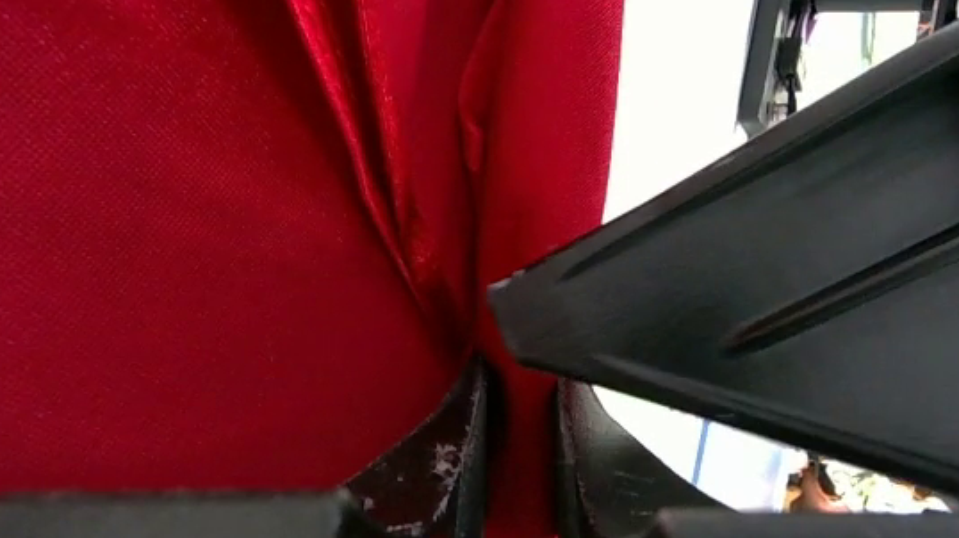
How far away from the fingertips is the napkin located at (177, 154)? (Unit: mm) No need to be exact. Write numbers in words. eighty-one millimetres
